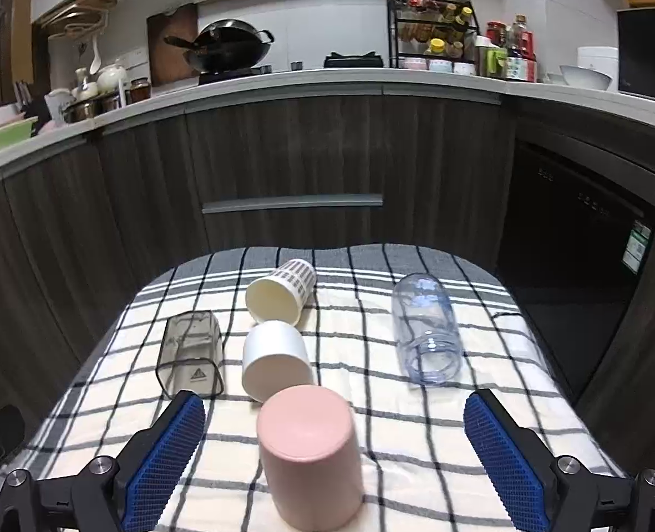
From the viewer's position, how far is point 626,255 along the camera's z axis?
1.405 ft

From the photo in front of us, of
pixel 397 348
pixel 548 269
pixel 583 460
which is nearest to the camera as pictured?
pixel 583 460

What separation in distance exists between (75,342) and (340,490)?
108.1 centimetres

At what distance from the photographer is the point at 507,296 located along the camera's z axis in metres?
0.46

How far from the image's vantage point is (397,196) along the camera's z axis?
3.367 feet

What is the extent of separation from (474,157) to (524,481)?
40.88 inches

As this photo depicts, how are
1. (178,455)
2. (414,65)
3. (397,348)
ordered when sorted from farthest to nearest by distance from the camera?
(414,65)
(397,348)
(178,455)

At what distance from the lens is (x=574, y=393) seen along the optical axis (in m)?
0.57

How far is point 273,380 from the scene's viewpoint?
30.4 centimetres

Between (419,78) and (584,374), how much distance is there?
2.787ft

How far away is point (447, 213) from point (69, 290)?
1240mm

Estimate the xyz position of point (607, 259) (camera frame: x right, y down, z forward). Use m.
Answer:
(0.532, -0.029, 0.489)

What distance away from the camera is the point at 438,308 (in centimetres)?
33.6

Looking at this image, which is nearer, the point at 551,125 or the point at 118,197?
the point at 551,125

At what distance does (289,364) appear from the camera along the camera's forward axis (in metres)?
0.30

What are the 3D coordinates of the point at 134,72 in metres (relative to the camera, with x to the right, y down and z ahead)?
(-0.950, -0.985, 1.290)

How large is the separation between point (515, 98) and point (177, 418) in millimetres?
1099

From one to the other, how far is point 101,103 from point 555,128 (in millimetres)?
1793

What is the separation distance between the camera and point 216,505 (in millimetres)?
218

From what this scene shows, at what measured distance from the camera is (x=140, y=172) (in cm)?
101.8

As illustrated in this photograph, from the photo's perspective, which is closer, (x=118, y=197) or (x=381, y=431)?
(x=381, y=431)

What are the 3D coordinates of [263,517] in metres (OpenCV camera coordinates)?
(-0.052, 0.196, 0.210)

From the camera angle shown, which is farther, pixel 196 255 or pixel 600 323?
pixel 196 255
